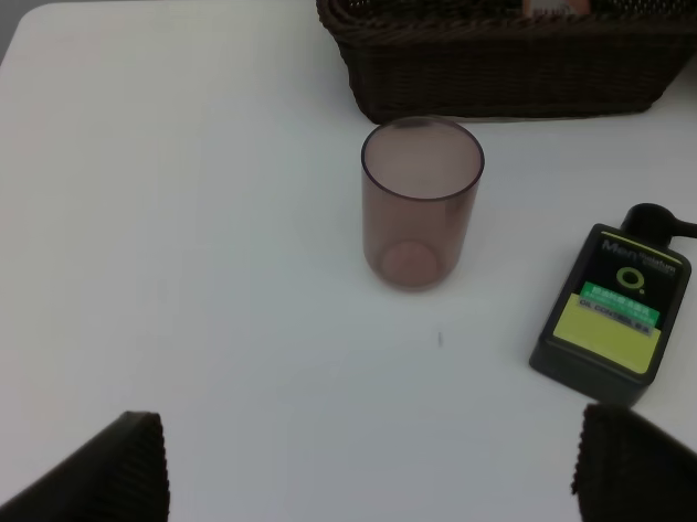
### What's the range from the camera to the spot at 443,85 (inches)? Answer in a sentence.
The spot at 443,85 is at a depth of 20.2 inches.

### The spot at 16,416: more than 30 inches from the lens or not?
no

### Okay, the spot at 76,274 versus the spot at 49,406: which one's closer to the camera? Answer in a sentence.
Of the spot at 76,274 and the spot at 49,406, the camera is closer to the spot at 49,406.

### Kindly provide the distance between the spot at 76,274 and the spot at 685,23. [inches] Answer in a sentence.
The Euclidean distance from the spot at 76,274 to the spot at 685,23 measures 17.4 inches.

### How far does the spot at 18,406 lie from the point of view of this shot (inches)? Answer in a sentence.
The distance between the lens and the spot at 18,406 is 15.8 inches.

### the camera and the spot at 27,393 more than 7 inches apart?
yes

